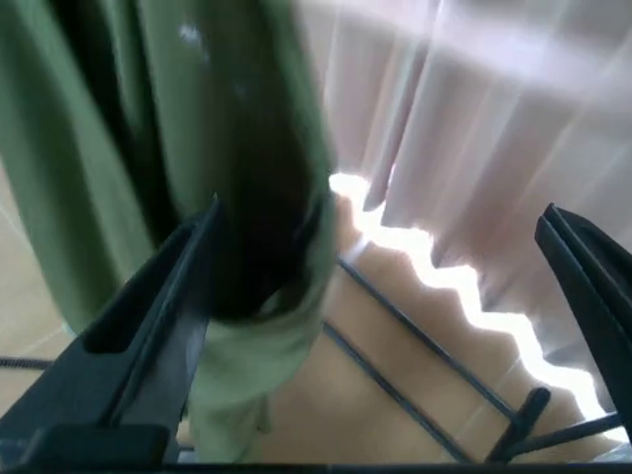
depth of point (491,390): 101 centimetres
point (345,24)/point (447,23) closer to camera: point (447,23)
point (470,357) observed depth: 105 centimetres
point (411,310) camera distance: 110 centimetres
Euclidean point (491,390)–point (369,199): 59 centimetres
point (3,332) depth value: 107 centimetres
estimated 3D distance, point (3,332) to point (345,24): 104 centimetres
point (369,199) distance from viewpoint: 120 centimetres
